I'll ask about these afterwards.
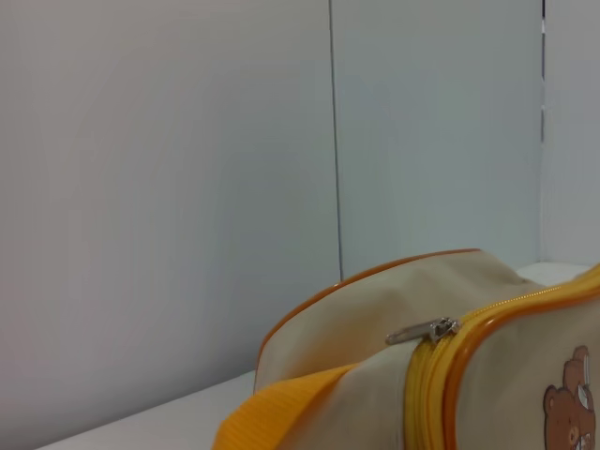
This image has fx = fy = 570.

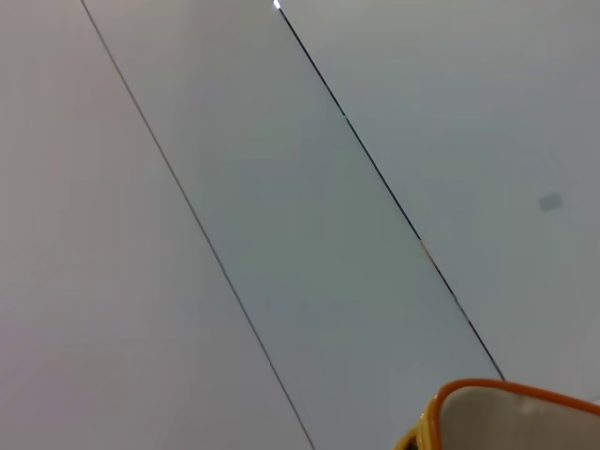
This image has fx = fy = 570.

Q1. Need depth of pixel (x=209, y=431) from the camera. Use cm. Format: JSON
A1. {"estimate_cm": 52.1}

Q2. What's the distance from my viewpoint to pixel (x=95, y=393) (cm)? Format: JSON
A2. {"estimate_cm": 48.7}

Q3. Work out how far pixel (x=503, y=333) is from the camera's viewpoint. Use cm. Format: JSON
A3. {"estimate_cm": 75.2}

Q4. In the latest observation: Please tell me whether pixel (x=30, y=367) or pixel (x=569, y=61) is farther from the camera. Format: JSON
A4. {"estimate": "pixel (x=569, y=61)"}

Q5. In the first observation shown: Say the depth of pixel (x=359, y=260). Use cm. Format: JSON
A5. {"estimate_cm": 56.9}

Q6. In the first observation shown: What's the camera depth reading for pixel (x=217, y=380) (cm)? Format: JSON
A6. {"estimate_cm": 48.9}

